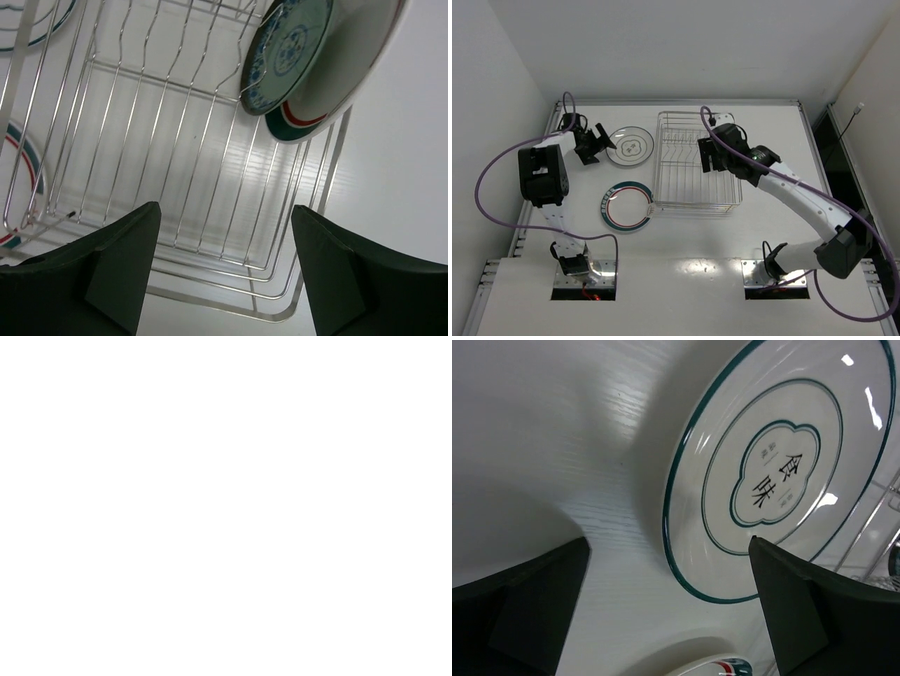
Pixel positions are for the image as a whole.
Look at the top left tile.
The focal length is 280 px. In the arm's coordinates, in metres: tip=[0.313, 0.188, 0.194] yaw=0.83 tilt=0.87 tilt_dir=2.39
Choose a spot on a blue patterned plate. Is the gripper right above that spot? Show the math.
Blue patterned plate: at (287, 49)
Going straight down, the gripper lands at: (225, 191)
Offset right in the picture ~ 0.065 m
Offset up in the picture ~ 0.148 m
Picture right, in the arm's axes = (cos(yaw), sin(yaw)) = (cos(0.83), sin(0.83)) = (0.675, 0.738)
Picture up, in the arm's axes = (-sin(yaw), cos(yaw)) = (-0.738, 0.675)
Move = offset right * picture right + offset up * picture up = 0.065 * (0.675, 0.738) + 0.148 * (-0.738, 0.675) = (-0.065, 0.148) m
Goal = tip + move = (0.313, 0.188) + (-0.065, 0.148) = (0.248, 0.336) m
Length of the move = sqrt((-0.065)**2 + 0.148**2) = 0.162 m
Lined up (within 0.02 m)? 0.162 >= 0.02, so no
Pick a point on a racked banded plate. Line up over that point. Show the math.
Racked banded plate: at (357, 56)
Going straight down, the gripper lands at: (225, 191)
Offset right in the picture ~ 0.100 m
Offset up in the picture ~ 0.106 m
Picture right, in the arm's axes = (cos(yaw), sin(yaw)) = (cos(0.83), sin(0.83)) = (0.675, 0.738)
Picture up, in the arm's axes = (-sin(yaw), cos(yaw)) = (-0.738, 0.675)
Move = offset right * picture right + offset up * picture up = 0.100 * (0.675, 0.738) + 0.106 * (-0.738, 0.675) = (-0.011, 0.145) m
Goal = tip + move = (0.313, 0.188) + (-0.011, 0.145) = (0.302, 0.333) m
Length of the move = sqrt((-0.011)**2 + 0.145**2) = 0.145 m
Lined up before moving (within 0.02 m)? 0.145 >= 0.02, so no
